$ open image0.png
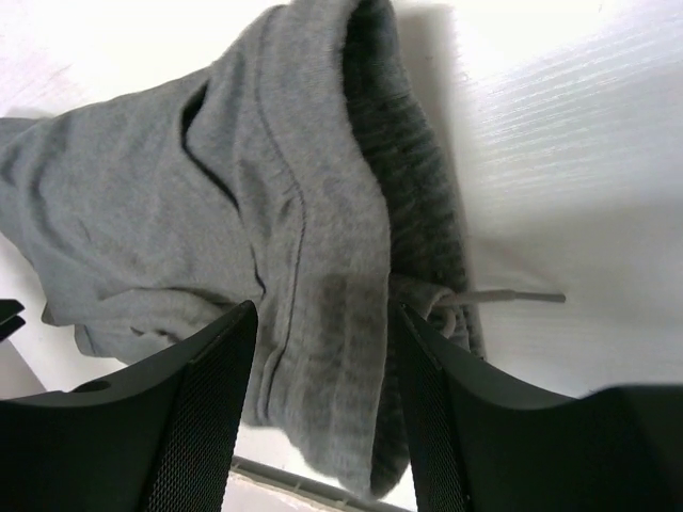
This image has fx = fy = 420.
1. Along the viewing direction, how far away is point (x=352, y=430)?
16.3 cm.
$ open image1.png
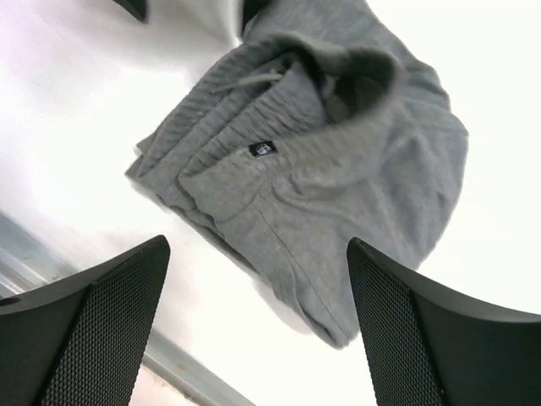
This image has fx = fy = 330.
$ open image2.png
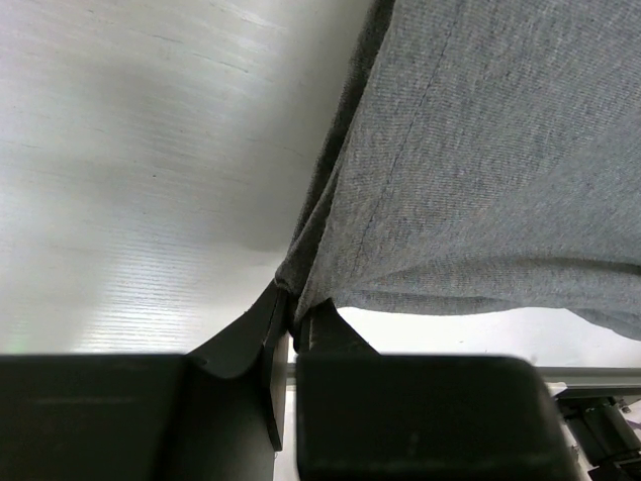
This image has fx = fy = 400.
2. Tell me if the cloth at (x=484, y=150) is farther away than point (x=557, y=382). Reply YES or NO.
YES.
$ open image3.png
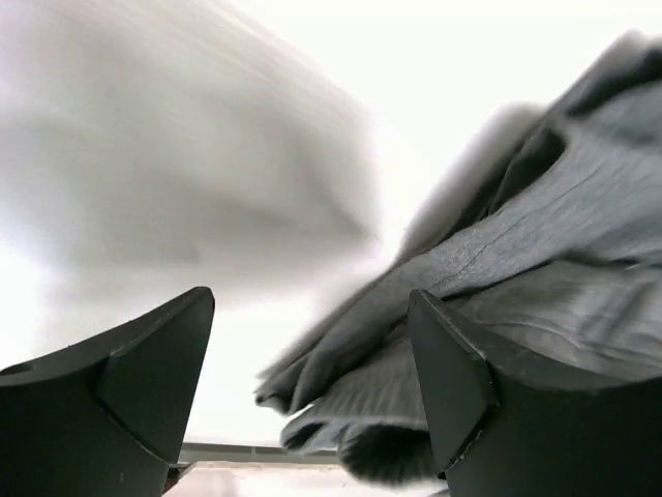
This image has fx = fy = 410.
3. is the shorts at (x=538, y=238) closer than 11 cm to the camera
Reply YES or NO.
NO.
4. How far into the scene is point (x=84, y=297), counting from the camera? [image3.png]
16.5 cm.
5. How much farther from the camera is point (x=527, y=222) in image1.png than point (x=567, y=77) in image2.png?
24.7 cm.
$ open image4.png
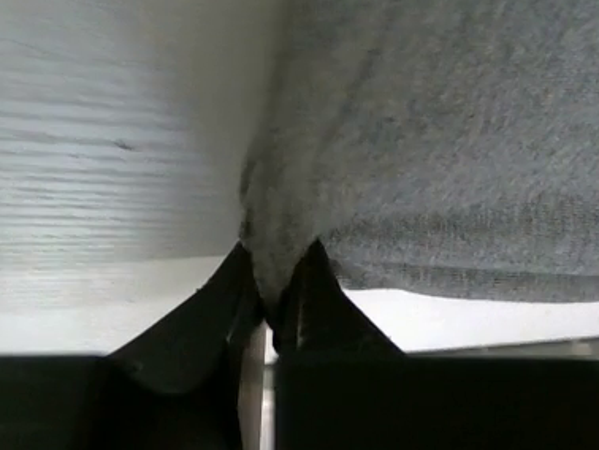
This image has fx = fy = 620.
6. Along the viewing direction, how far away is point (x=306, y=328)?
9.1 cm.
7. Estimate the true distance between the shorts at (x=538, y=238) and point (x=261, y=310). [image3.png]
12.2 cm.
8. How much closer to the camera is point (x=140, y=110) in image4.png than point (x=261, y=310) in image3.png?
9.1 cm.
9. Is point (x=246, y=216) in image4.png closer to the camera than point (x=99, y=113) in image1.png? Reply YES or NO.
YES.
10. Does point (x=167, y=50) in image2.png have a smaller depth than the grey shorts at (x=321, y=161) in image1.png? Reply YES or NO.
YES.
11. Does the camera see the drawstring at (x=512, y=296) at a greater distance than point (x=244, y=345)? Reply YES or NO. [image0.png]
YES.
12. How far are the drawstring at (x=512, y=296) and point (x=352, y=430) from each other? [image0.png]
9.4 cm.
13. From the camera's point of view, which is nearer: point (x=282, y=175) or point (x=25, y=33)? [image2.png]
Point (x=25, y=33).
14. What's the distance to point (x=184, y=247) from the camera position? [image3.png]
15.4 cm.
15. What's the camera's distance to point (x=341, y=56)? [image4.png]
10.4 cm.
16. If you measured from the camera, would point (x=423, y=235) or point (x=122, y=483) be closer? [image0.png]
Point (x=122, y=483).
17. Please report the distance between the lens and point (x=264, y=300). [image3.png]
18.6 cm.
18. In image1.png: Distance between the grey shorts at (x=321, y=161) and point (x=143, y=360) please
24.4 cm.
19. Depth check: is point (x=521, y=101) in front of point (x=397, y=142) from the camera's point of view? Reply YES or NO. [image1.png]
NO.
